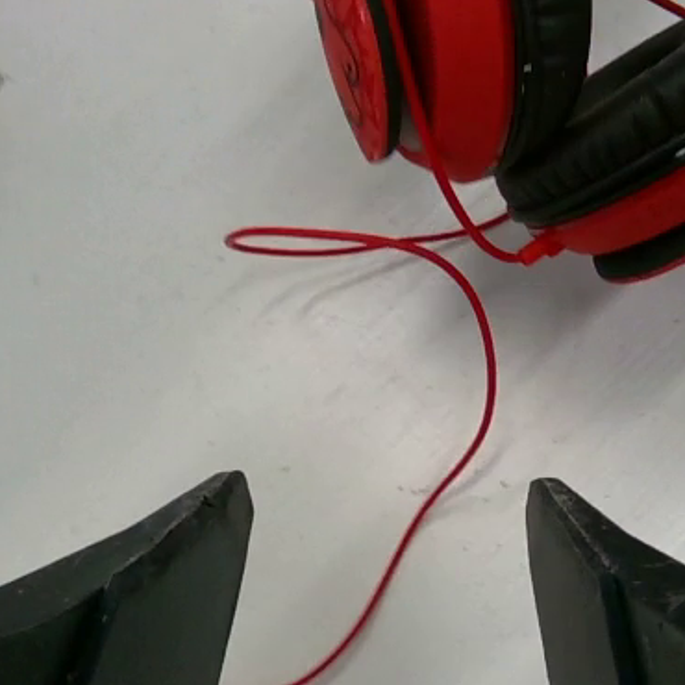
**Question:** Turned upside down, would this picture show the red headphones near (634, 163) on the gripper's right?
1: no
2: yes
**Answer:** 1

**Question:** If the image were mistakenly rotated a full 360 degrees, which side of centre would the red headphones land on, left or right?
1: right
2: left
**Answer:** 1

